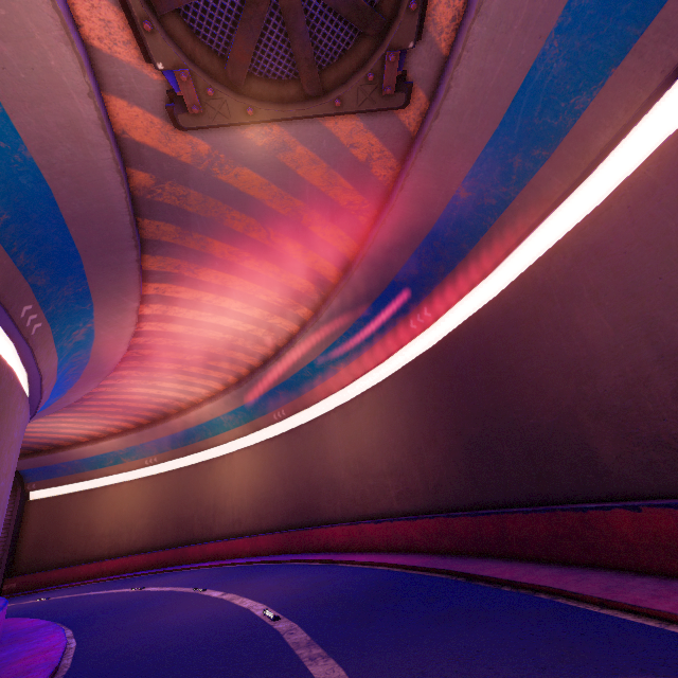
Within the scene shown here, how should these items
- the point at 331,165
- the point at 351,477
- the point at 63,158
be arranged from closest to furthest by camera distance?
the point at 63,158, the point at 331,165, the point at 351,477

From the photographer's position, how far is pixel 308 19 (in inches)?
278

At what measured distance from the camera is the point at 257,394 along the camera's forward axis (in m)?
24.8

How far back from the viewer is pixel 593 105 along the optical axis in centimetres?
738

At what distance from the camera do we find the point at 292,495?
22812mm

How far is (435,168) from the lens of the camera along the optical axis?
10039mm

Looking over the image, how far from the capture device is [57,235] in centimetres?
927

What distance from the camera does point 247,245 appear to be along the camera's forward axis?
13375 mm

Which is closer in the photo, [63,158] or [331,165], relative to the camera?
[63,158]

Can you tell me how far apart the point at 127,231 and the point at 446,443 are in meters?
13.5

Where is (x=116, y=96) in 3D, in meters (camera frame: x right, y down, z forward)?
(-5.15, -5.59, 7.83)

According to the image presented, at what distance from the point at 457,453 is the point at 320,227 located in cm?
1013

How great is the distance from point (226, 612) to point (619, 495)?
1153 cm

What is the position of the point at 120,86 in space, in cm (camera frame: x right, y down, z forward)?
(-497, -574, 770)

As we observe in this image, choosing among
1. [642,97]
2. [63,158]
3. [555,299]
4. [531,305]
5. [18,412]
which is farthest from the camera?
[18,412]

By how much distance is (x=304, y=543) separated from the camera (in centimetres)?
2031

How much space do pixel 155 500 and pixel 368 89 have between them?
35.4 meters

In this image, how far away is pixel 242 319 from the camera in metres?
18.2

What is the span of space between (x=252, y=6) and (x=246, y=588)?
1822 centimetres

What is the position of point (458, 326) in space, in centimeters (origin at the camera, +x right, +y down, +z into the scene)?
(454, -46, 1291)

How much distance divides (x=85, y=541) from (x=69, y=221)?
35.1 metres

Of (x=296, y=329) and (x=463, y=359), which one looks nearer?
(x=463, y=359)

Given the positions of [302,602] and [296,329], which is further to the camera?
[296,329]
